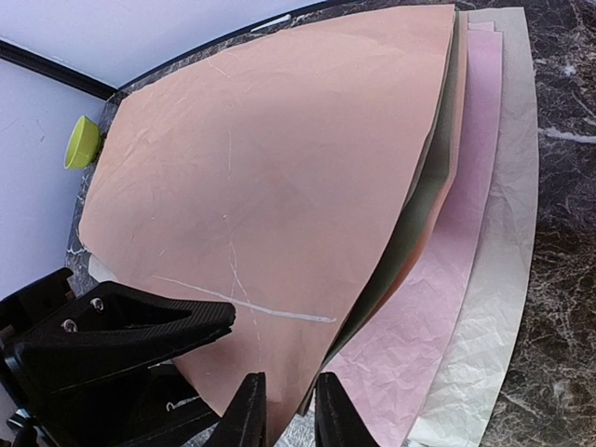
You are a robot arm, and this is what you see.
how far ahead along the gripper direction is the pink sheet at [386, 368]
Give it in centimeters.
5.2 centimeters
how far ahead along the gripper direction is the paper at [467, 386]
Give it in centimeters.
2.5 centimeters
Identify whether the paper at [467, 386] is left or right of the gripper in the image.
right
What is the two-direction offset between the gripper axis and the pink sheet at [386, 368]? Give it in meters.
0.055 meters to the right and 0.059 meters down
